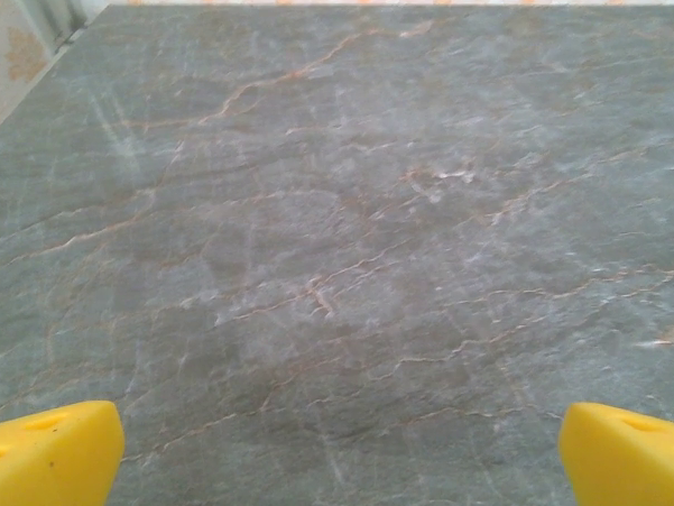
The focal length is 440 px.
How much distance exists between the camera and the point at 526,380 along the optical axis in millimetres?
171

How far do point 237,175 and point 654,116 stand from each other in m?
0.257

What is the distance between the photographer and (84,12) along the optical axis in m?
0.416

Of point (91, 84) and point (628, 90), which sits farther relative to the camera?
point (91, 84)

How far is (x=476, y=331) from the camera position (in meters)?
0.185

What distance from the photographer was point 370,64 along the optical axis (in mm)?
321

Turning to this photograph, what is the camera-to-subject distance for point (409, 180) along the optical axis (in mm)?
243

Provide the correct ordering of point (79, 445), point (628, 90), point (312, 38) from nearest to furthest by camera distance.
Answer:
point (79, 445), point (628, 90), point (312, 38)

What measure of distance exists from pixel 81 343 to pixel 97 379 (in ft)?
0.066

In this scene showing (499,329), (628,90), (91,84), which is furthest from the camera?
(91,84)

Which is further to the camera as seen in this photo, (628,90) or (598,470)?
(628,90)

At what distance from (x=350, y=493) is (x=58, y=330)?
0.143 metres

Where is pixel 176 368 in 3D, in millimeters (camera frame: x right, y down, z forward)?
(-66, 47, 179)

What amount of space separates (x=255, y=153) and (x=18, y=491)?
0.720 ft

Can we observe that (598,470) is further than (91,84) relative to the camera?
No

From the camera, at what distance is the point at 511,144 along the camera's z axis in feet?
0.853

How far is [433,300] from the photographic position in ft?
0.641

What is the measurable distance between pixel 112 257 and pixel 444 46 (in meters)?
0.275

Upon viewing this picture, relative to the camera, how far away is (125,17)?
0.385m

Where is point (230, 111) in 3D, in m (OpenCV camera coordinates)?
(-0.070, -0.093, 0.290)

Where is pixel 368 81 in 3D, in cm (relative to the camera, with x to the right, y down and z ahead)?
(2.2, -11.9, 30.7)

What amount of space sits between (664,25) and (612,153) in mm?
178

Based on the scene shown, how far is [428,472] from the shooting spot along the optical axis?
0.498 ft
